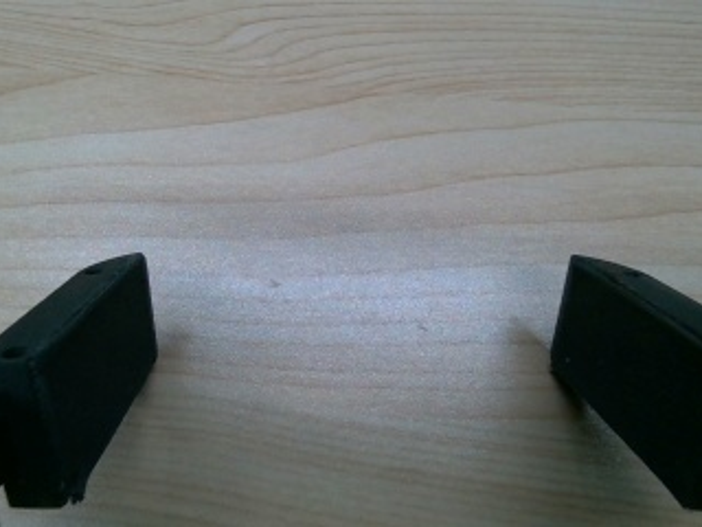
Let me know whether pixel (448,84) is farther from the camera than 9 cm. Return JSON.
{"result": true}

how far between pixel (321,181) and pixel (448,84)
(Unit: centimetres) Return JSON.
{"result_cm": 5.1}

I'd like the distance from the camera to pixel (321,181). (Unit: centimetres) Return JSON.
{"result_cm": 12.0}

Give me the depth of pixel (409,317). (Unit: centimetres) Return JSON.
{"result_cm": 10.5}

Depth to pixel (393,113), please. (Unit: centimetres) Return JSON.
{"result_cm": 13.2}

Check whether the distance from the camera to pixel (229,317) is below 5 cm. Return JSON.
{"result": false}

